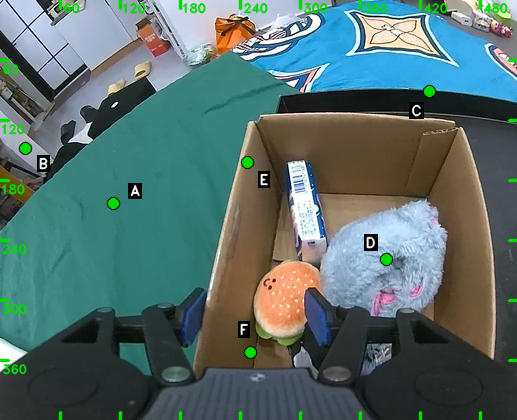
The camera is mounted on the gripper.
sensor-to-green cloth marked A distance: 0.353 metres.
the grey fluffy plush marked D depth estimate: 0.141 metres.
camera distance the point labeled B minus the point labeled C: 0.906 metres.
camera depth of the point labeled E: 0.169 metres.
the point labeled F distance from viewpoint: 0.176 metres.
